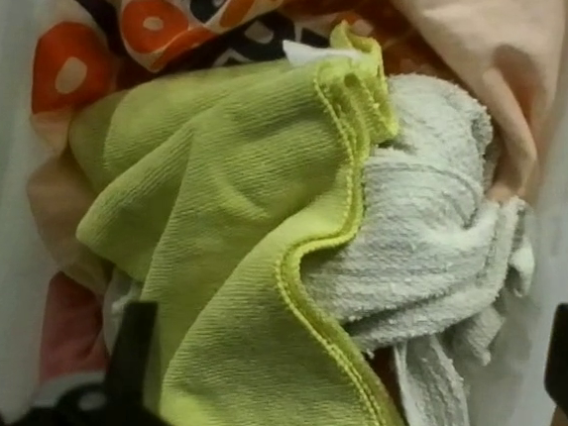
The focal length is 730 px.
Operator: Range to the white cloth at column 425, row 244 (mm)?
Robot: The depth is 266 mm.
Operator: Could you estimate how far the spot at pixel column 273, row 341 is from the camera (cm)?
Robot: The spot at pixel column 273, row 341 sits about 28.3 cm away.
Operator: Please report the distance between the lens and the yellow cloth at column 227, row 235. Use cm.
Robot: Roughly 30.7 cm from the viewpoint.
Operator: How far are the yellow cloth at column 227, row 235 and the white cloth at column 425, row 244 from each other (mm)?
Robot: Looks like 85 mm.
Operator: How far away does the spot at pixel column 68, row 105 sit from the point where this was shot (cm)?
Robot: About 34.7 cm.
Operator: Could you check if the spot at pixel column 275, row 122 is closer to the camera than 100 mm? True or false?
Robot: False
